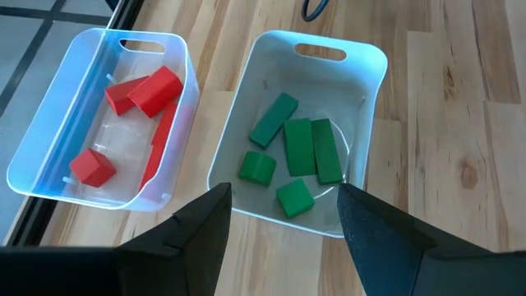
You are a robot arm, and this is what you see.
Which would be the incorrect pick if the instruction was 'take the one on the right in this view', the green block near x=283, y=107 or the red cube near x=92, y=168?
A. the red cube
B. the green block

A. the red cube

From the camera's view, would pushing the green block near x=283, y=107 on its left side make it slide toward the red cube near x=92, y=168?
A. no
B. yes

A. no

